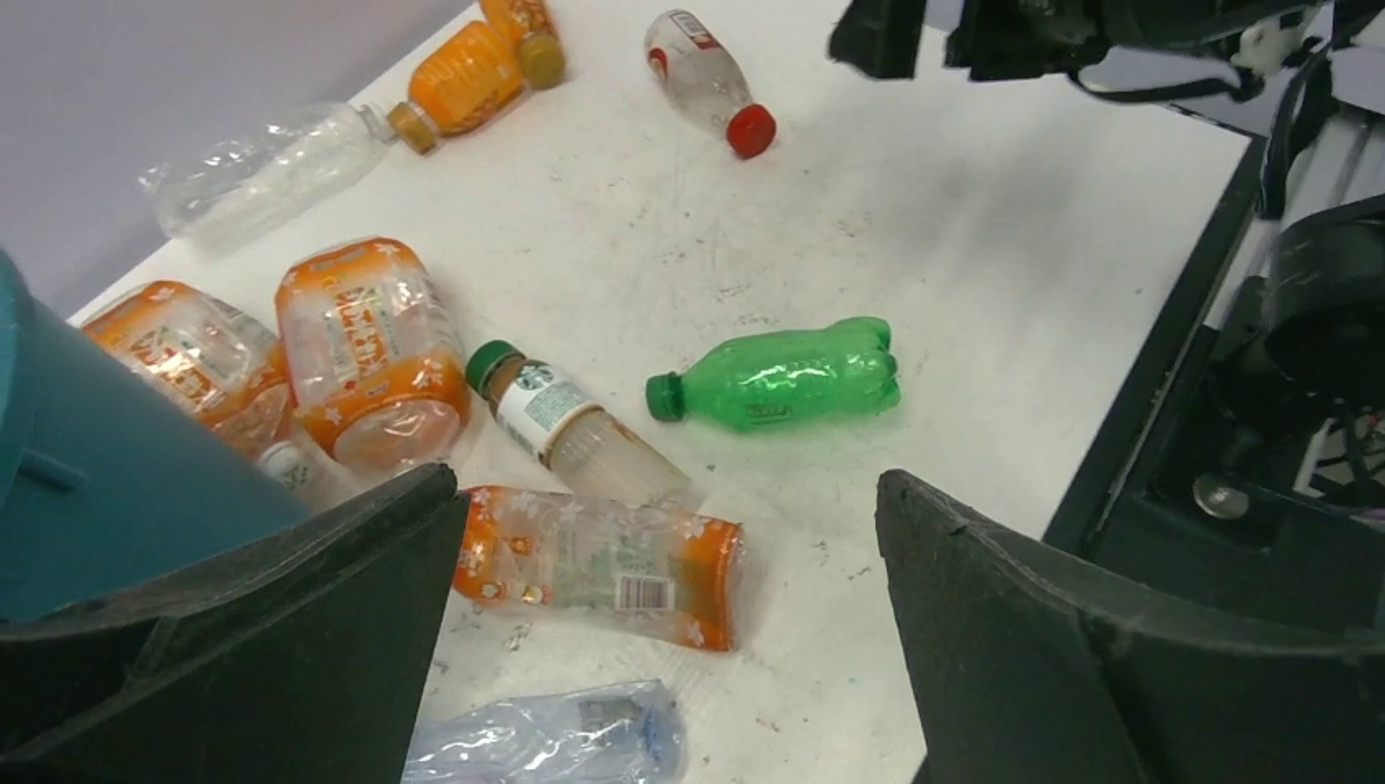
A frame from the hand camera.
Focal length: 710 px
1. If a robot wrongly reported which side of the crushed orange bottle at (469, 80) the green bottle at (781, 376) is on, what did it report, left or right?
left
2. In a Ken Burns effect going from the green bottle at (781, 376) to the crushed orange bottle at (469, 80), does the view drift left or right?
left
